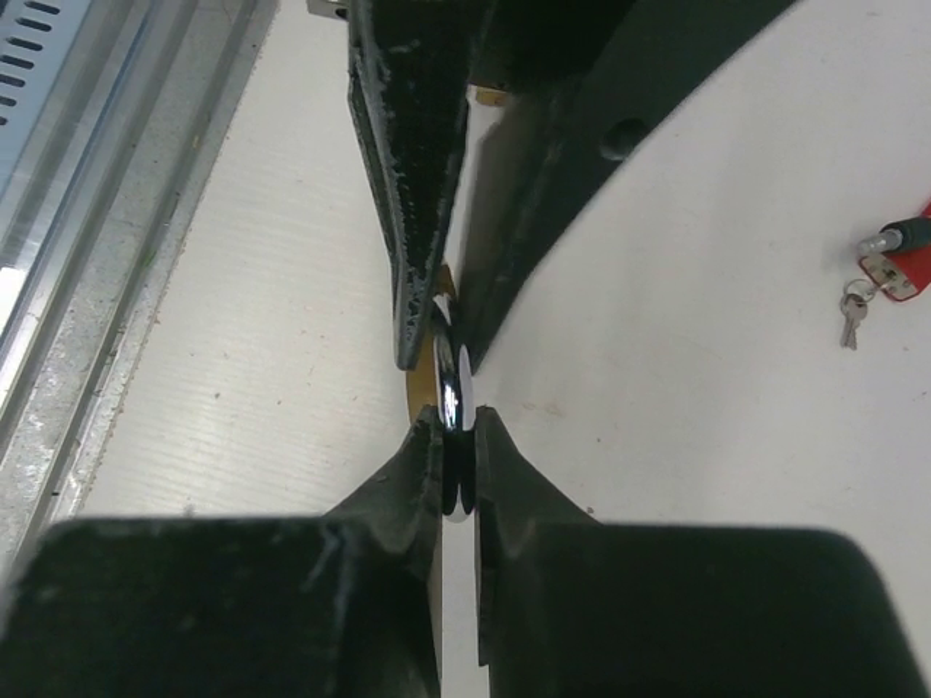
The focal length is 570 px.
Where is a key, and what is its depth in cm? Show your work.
Pixel: (851, 306)
Edges: (853, 294), (853, 349)
Apparent size = 349 - 294 = 55 px
Physical size: about 3.2 cm
Distance = focal length * physical size / apparent size = 570 * 3.2 / 55 = 33.2 cm
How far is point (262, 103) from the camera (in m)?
0.30
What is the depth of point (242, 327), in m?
0.28
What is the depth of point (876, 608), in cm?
3.2
